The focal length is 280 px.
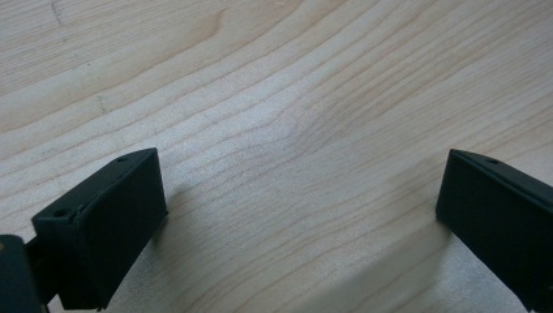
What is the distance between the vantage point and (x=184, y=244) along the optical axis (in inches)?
3.57

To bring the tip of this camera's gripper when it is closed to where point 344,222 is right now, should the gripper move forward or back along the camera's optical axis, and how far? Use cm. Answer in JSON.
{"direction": "back", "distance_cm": 1.8}

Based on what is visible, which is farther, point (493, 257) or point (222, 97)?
point (222, 97)

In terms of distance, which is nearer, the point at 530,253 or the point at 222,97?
the point at 530,253

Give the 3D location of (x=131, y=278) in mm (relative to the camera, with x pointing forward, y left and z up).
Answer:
(86, 44, -38)

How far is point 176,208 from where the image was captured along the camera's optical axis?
96mm

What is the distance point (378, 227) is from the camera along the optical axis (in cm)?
9.3

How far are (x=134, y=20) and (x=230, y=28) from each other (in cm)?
4.6

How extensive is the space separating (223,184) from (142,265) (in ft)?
0.117

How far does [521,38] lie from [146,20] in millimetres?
173

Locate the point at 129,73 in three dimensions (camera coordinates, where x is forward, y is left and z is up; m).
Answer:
(0.119, 0.062, 0.035)

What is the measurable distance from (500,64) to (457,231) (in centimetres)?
8.6

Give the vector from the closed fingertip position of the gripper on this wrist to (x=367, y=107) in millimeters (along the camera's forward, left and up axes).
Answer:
(0, -26, 26)

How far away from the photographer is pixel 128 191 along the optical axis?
0.223 ft

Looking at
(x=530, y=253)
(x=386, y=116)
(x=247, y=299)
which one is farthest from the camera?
(x=386, y=116)

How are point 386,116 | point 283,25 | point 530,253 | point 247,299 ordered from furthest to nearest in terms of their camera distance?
point 283,25 > point 386,116 > point 247,299 > point 530,253

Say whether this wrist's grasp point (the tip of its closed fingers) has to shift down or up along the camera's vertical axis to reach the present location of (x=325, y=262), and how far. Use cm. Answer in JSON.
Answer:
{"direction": "down", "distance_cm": 2.7}

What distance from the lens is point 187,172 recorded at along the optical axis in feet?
0.331

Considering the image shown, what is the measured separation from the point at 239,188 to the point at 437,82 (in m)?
0.093

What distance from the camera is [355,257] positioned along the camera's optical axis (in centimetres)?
8.9

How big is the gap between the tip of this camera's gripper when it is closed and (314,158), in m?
0.011

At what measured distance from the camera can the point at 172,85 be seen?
117 millimetres

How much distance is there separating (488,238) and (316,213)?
0.047 meters

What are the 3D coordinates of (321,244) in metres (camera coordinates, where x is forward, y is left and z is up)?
(0.091, -0.015, -0.029)

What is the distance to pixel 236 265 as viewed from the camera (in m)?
0.088

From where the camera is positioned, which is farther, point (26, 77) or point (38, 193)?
point (26, 77)

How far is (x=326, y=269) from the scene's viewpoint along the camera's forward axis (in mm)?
88
